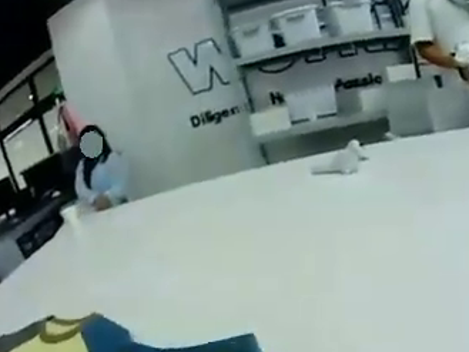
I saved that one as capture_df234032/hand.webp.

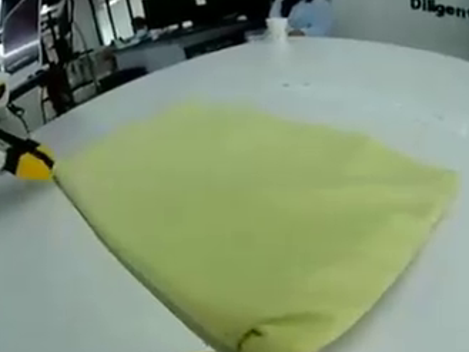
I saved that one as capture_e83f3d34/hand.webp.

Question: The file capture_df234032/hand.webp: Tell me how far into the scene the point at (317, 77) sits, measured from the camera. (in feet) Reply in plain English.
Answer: The camera is separated from the point at (317, 77) by 8.1 ft.

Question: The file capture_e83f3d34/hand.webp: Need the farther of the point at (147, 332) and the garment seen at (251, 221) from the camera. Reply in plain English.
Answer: Given the point at (147, 332) and the garment seen at (251, 221), the farther one from the lens is the garment seen at (251, 221).

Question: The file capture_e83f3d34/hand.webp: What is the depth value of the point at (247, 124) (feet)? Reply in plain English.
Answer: Measured from the camera, the point at (247, 124) is 1.1 ft away.

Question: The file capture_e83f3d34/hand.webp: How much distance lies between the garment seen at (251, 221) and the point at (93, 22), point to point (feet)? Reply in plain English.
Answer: The garment seen at (251, 221) and the point at (93, 22) are 22.1 ft apart.

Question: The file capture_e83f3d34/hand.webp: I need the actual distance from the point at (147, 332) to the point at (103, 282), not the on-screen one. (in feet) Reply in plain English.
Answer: The direct distance between the point at (147, 332) and the point at (103, 282) works out to 0.2 ft.

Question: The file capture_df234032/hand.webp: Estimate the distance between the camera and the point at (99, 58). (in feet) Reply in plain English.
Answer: By my estimate, the point at (99, 58) is 8.1 ft from the camera.

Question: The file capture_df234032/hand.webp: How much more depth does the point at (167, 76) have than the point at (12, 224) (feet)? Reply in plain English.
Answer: Along the optical axis, the point at (167, 76) is offset behind the point at (12, 224) by 1.9 ft.

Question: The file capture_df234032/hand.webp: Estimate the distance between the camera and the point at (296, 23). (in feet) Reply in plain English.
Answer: Looking through the camera, the point at (296, 23) is about 6.0 ft away.

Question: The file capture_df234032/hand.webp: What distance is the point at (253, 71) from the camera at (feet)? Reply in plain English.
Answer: Measured from the camera, the point at (253, 71) is 8.3 ft away.

